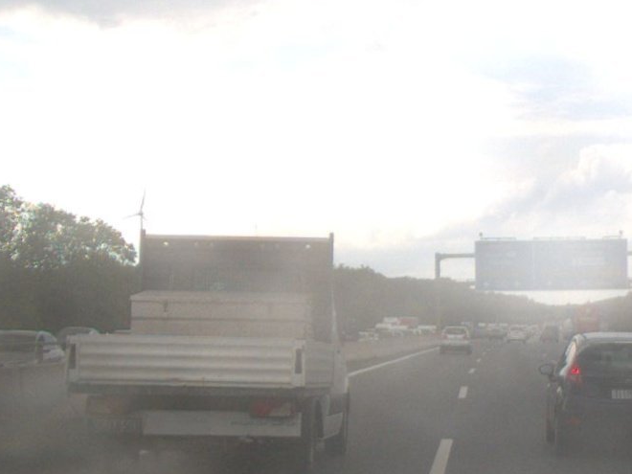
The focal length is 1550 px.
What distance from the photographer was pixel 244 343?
45.5ft

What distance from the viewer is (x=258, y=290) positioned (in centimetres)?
1455

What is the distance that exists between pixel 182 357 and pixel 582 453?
6138 millimetres

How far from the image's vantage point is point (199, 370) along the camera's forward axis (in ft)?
38.9

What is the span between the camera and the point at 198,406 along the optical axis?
39.2 ft

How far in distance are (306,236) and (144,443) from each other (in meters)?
3.19

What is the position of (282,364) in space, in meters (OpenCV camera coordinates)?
(-0.25, 0.93, 11.85)

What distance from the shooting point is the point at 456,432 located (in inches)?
888

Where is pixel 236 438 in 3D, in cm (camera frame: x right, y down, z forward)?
(-62, 149, 1214)

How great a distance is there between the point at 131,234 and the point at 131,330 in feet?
3.69

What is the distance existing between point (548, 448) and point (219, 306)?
23.0 ft

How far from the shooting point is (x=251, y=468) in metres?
13.1

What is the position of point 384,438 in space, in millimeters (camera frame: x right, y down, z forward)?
(940, 2660, 21377)

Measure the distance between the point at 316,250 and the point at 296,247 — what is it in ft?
0.61

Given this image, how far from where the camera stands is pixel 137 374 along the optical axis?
11.9 metres

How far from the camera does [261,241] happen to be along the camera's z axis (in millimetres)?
14669

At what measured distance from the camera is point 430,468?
16.8 metres
